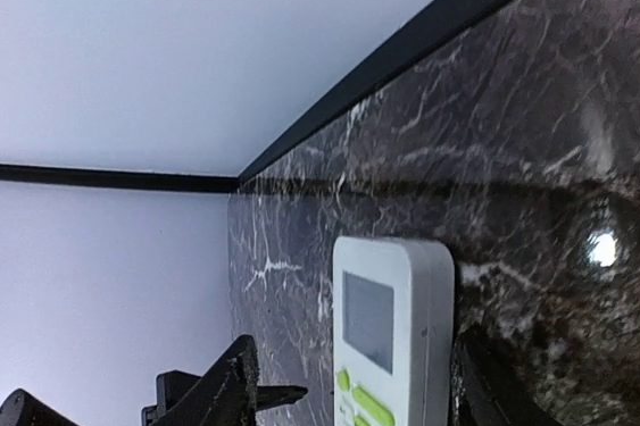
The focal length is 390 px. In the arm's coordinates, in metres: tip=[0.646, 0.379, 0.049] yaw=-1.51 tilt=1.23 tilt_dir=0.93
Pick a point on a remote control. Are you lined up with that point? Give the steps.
Remote control: pixel (393, 339)
Going straight down, the gripper lands at: (391, 348)
Error right in the picture ≈ 0.002 m
Error up in the picture ≈ 0.003 m
Picture right, in the arm's axes = (cos(yaw), sin(yaw)) = (cos(-1.51), sin(-1.51)) = (0.061, -0.998)
Picture up, in the arm's axes = (-sin(yaw), cos(yaw)) = (0.998, 0.061)
Move = error right · picture right + error up · picture up = 0.002 · (0.061, -0.998) + 0.003 · (0.998, 0.061) = (0.003, -0.002) m
New position = tip + move = (0.646, 0.379) + (0.003, -0.002) = (0.649, 0.377) m
Length of the move = √(0.003² + (-0.002)²) = 0.004 m
Lined up (within 0.02 m)? 0.004 < 0.02, so yes
